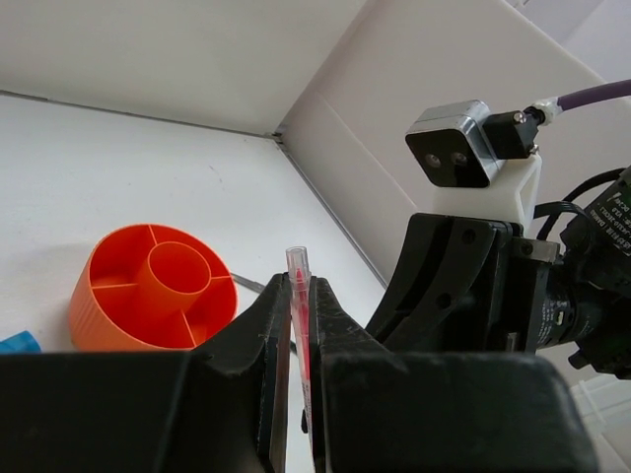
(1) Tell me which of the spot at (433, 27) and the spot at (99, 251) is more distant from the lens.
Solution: The spot at (433, 27)
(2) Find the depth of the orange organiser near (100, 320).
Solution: Roughly 31.9 cm
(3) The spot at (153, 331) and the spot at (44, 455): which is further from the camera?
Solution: The spot at (153, 331)
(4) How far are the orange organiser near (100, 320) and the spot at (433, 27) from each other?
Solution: Roughly 79.6 cm
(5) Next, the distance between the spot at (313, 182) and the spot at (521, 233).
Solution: Roughly 83.0 cm
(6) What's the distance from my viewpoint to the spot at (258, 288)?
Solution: Roughly 58.1 cm
